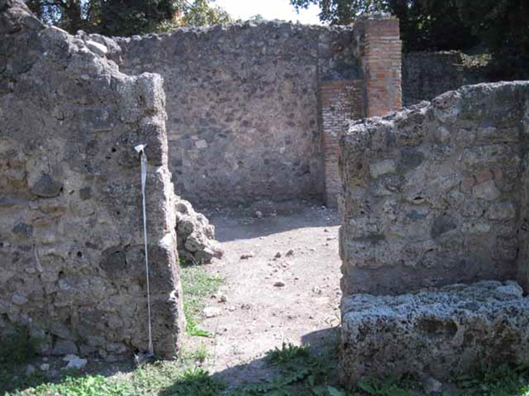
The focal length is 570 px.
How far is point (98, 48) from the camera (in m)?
4.289
